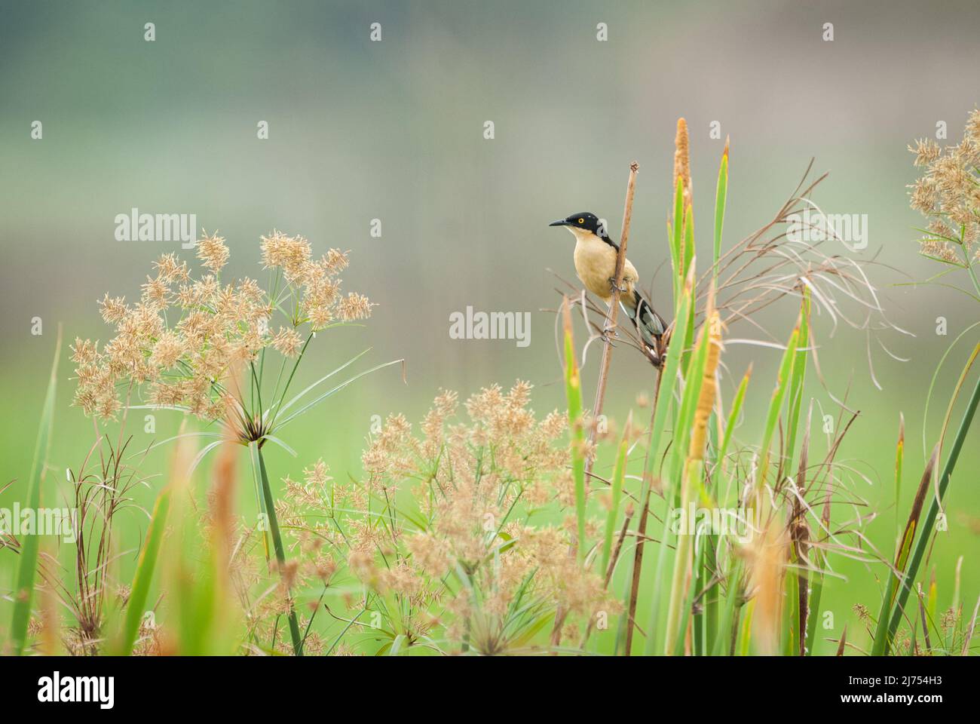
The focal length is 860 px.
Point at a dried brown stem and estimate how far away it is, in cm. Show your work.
Pixel: (611, 308)
Endpoints: (588, 473), (635, 164)
Size in pixels = sqrt((635 - 588)**2 + (473 - 164)**2) = 313 px
Real size ~ 31.8 cm
Distance = focal length * real size / size in pixels = 860 * 31.8 / 313 = 87.4 cm
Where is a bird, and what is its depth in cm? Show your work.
Pixel: (603, 280)
Endpoints: (571, 215), (662, 362)
Size in pixels = sqrt((662 - 571)**2 + (362 - 215)**2) = 173 px
Real size ~ 22.7 cm
Distance = focal length * real size / size in pixels = 860 * 22.7 / 173 = 112.8 cm
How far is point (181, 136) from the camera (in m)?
1.302
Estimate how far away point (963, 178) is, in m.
0.921
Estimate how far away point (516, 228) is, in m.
1.347
